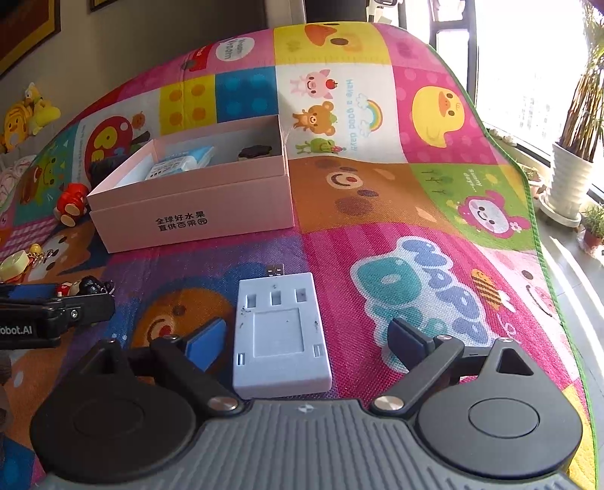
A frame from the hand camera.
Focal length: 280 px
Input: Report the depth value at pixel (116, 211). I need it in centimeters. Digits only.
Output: 21.4
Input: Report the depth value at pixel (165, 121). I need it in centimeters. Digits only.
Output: 38.2
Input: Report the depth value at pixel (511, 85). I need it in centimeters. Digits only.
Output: 153.9
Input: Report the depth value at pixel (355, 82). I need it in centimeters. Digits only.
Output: 39.4
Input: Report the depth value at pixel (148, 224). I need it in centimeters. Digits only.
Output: 22.8
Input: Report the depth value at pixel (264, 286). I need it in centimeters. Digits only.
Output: 17.1
